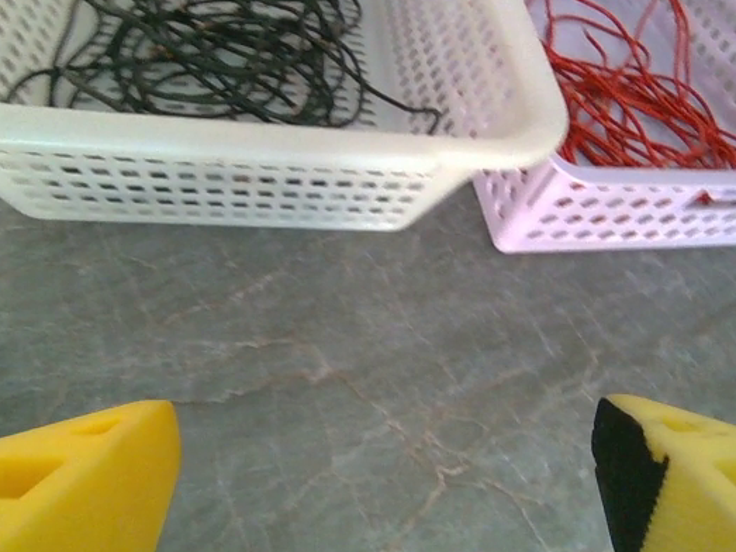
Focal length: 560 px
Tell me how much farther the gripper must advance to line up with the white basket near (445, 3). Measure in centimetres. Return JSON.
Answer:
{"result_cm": 26}
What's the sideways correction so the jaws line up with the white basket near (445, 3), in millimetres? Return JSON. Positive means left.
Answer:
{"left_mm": -34}
